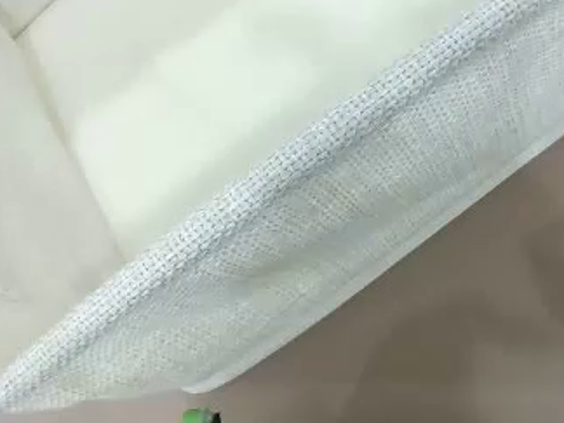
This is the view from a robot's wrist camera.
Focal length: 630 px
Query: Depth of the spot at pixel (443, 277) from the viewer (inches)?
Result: 9.1
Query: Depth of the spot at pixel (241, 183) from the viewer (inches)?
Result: 4.5
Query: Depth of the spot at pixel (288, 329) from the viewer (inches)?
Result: 9.1
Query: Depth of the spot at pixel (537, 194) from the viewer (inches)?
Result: 8.9
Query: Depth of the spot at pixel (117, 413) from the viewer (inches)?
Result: 10.4
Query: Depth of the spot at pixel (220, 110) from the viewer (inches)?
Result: 10.5
